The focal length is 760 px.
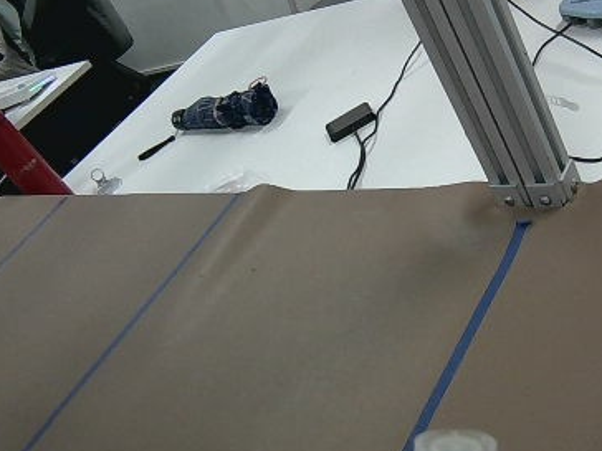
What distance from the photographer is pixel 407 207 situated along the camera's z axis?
0.71 meters

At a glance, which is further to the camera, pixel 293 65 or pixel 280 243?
pixel 293 65

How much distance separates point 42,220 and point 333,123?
454mm

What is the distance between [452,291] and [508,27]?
204 millimetres

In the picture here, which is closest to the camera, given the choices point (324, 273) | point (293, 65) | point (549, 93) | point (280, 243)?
point (324, 273)

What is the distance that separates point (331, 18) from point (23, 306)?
85.0 centimetres

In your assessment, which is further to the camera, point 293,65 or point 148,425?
point 293,65

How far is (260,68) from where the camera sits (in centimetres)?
152.1

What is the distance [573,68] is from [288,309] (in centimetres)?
51.5

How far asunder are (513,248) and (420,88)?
0.57 metres

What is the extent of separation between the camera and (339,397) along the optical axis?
570mm

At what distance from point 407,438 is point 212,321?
28.4 cm

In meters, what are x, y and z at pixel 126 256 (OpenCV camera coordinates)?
(-0.206, 0.038, 0.939)

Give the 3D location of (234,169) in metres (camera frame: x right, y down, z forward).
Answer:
(-0.104, -0.089, 1.228)

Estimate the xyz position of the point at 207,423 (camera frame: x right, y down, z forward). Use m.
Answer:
(-0.075, 0.161, 0.629)

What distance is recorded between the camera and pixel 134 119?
1.67 meters

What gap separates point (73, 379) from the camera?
2.595ft

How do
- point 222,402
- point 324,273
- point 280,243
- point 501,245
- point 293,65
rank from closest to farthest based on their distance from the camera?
point 501,245 < point 222,402 < point 324,273 < point 280,243 < point 293,65

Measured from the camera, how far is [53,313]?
0.93 meters

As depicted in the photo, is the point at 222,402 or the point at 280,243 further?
the point at 280,243

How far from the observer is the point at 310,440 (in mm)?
553

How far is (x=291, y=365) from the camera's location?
62.6cm

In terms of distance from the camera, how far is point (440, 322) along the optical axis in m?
0.57
